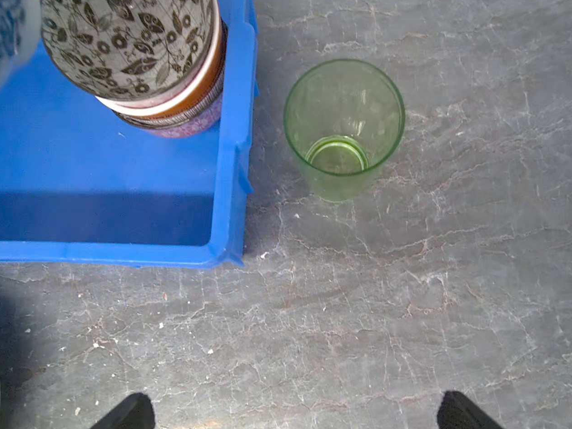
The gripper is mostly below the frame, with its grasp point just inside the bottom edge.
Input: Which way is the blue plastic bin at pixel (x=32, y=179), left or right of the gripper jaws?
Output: Left.
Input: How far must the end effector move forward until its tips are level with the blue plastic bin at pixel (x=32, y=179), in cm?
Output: 25.1 cm.
